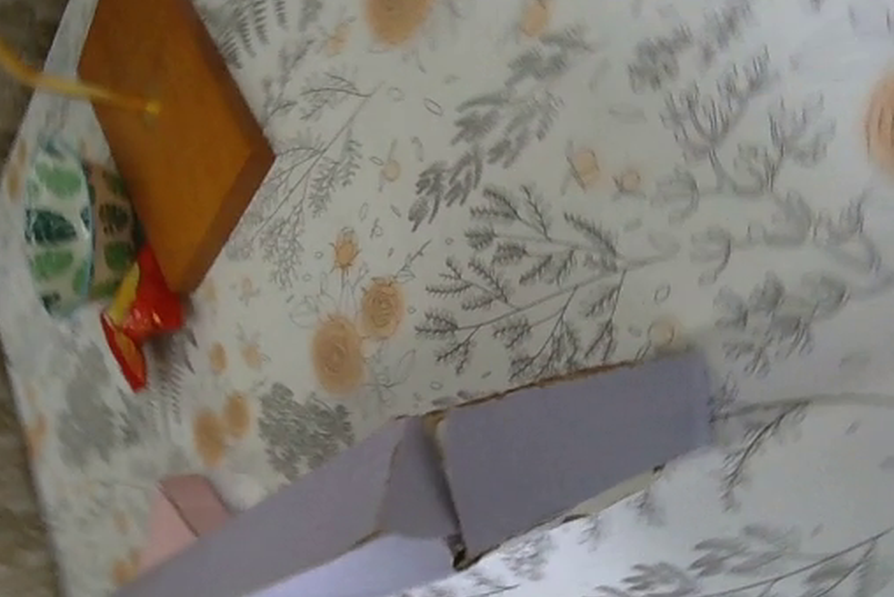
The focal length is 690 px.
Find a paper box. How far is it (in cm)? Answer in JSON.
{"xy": [439, 486], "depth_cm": 13.8}
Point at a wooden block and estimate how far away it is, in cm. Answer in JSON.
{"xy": [192, 161], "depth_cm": 40.6}
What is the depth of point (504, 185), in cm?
27.8
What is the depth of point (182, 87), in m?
0.406
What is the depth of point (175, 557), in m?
0.224
